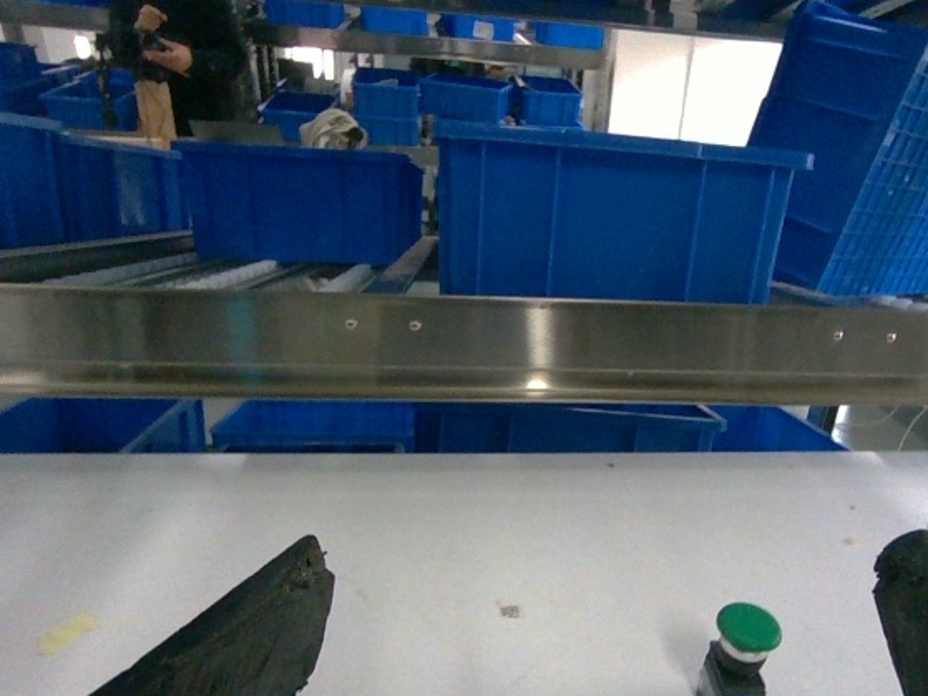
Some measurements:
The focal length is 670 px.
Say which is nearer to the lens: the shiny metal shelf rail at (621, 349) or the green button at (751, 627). the green button
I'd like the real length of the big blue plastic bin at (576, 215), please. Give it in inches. around 12.2 in
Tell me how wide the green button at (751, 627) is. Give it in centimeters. around 3.5 cm
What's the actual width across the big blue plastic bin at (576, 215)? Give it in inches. around 5.5 in
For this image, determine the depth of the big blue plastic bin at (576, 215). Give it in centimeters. around 59.0 cm
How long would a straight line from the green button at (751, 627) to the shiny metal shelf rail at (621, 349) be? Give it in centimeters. around 29.7 cm
